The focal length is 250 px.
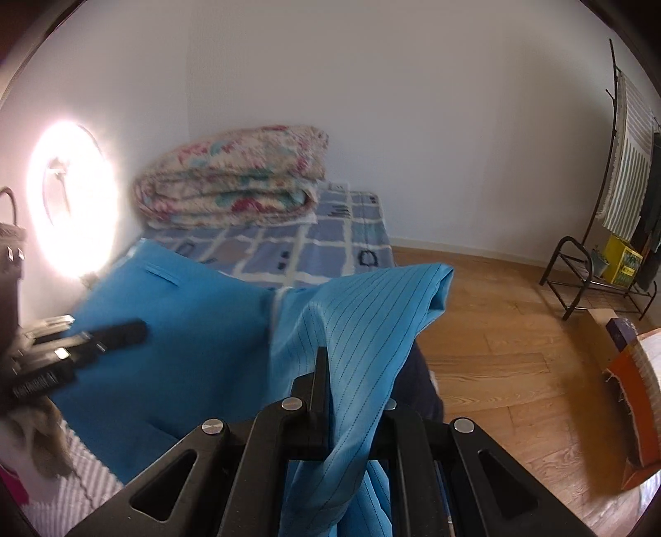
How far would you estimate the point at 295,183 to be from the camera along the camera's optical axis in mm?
742

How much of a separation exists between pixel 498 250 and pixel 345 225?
3.659 ft

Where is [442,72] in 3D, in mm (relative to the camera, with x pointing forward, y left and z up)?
(807, -490, 942)

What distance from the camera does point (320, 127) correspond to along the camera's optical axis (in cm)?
103.4

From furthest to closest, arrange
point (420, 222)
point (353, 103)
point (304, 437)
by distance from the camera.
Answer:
point (420, 222) > point (353, 103) > point (304, 437)

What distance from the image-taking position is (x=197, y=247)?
0.696 metres

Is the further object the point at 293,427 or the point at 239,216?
the point at 239,216

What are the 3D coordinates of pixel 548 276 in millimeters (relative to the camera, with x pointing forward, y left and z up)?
(1194, -1325, 21)

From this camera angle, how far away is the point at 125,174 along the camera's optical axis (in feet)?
2.211

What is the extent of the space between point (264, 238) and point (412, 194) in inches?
32.50

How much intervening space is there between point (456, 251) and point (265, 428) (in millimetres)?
1494

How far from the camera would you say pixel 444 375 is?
0.759m

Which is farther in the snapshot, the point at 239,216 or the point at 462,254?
the point at 462,254

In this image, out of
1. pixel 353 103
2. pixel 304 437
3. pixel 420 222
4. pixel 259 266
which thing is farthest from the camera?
pixel 420 222

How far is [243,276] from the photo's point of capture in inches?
23.09

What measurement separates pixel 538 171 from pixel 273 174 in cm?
137.1

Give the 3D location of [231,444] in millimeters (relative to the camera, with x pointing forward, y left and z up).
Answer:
(61, 31, -49)

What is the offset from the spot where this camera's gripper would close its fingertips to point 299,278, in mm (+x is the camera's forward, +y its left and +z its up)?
(450, 80, 41)

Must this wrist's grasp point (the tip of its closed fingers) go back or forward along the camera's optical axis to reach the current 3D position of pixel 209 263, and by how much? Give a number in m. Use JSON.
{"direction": "forward", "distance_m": 0.500}

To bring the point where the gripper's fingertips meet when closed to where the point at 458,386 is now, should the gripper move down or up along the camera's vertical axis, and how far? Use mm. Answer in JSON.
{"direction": "down", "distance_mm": 310}

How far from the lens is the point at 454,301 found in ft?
3.413

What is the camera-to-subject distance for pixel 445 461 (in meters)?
0.060

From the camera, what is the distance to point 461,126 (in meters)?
0.958

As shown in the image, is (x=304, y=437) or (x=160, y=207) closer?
(x=304, y=437)

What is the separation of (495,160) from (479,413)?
3.811 feet

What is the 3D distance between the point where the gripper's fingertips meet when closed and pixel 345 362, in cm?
3.5

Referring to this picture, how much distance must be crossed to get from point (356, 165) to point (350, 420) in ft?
4.003
